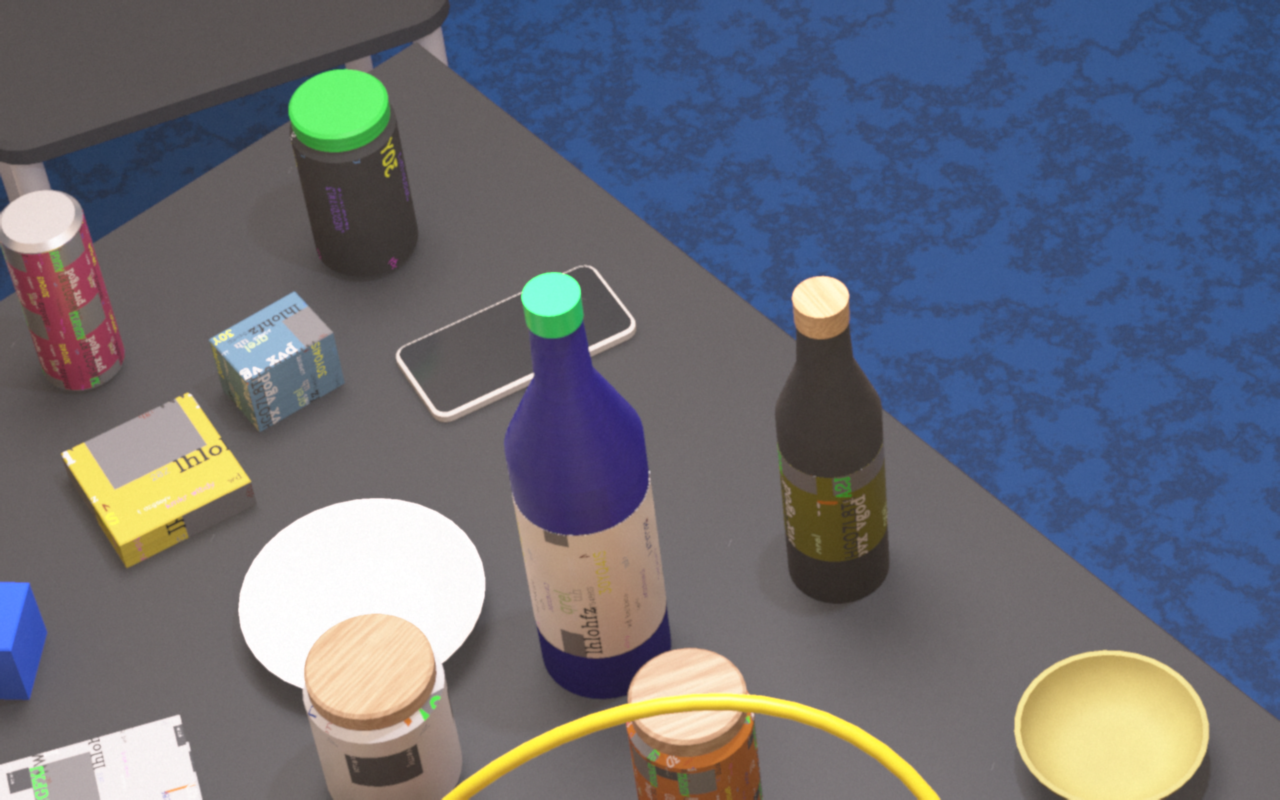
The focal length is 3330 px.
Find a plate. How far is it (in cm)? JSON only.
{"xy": [360, 578], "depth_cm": 198.1}
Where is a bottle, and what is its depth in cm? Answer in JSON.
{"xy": [831, 455], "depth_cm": 184.2}
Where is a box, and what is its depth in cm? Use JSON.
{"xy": [277, 361], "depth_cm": 204.2}
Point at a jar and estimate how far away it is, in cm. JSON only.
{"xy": [694, 738], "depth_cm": 174.0}
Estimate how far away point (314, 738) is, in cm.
184.0
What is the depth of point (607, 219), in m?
2.166
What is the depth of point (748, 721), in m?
1.767
